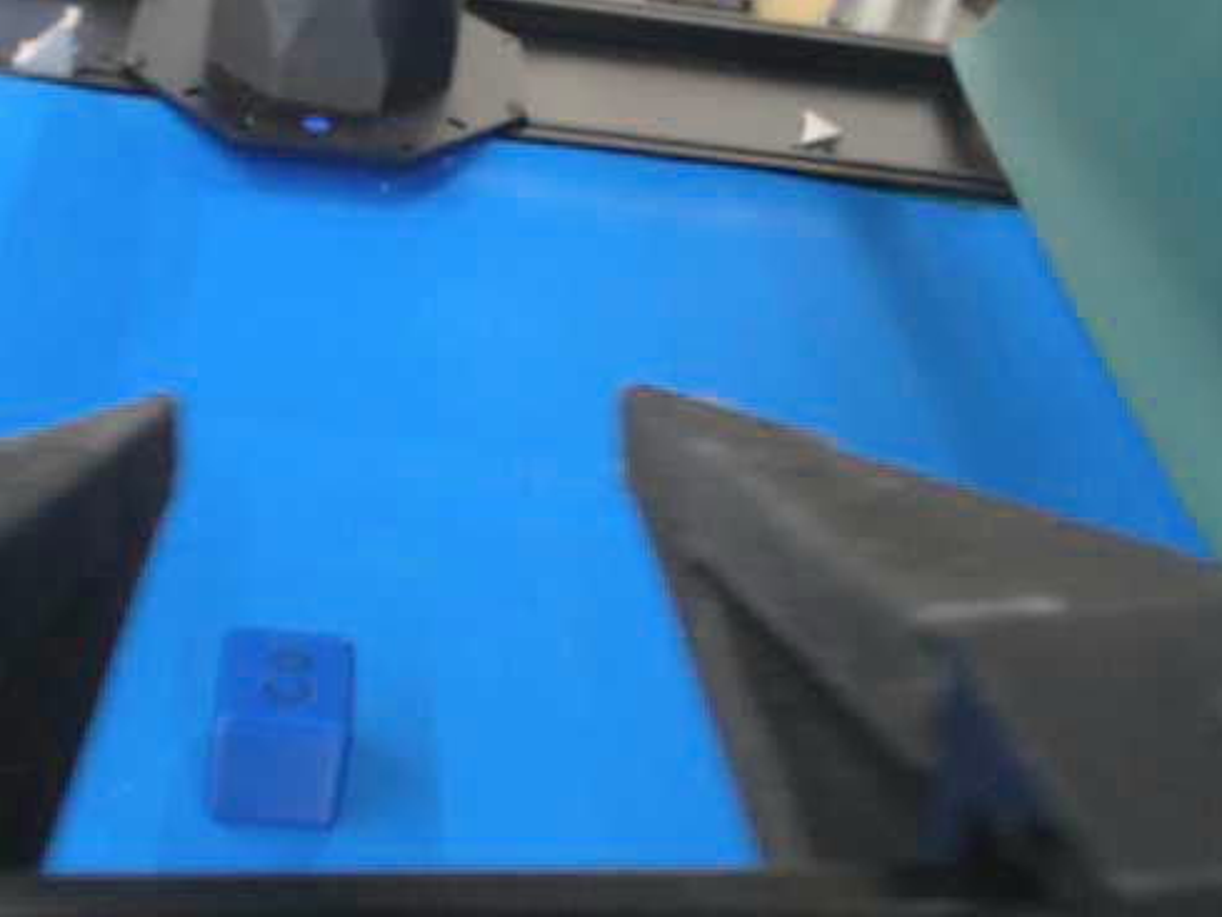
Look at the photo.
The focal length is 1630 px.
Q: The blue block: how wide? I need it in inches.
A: For the blue block, the width is 1.4 inches.
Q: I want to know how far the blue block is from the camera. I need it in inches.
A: From where the picture was taken, the blue block is about 17.1 inches away.
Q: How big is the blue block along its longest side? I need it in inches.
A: A ruler laid along the blue block would read about 2.0 inches.
